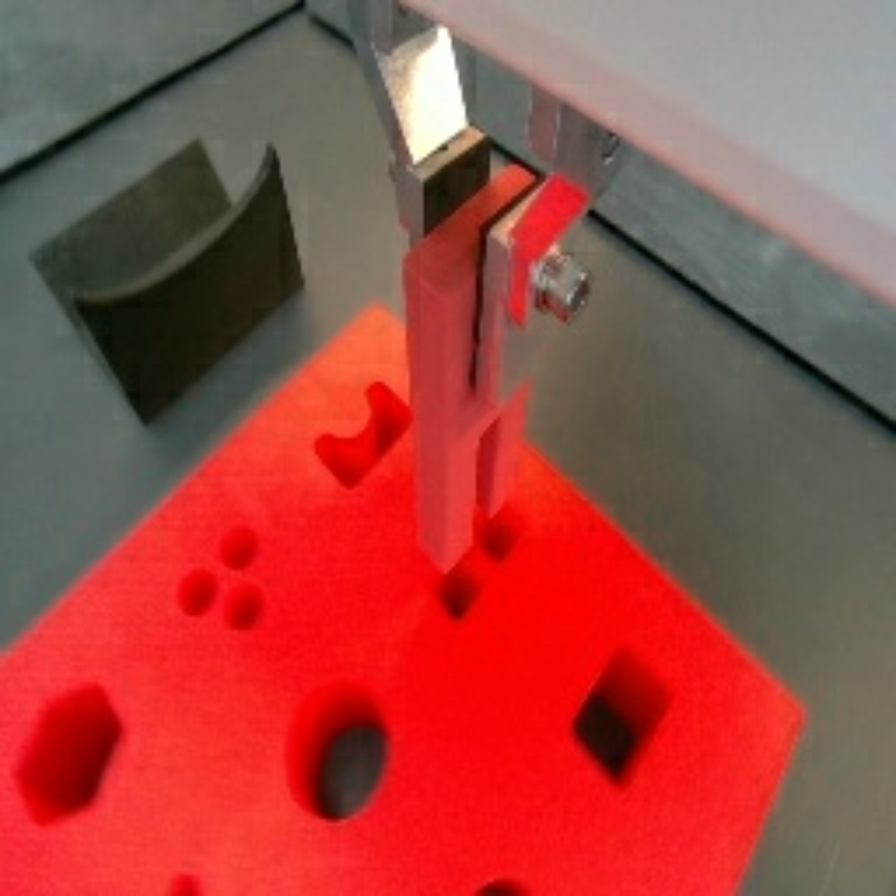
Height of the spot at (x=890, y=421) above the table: 0.0 cm
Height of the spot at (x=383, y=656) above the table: 5.2 cm
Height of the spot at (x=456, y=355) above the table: 15.5 cm
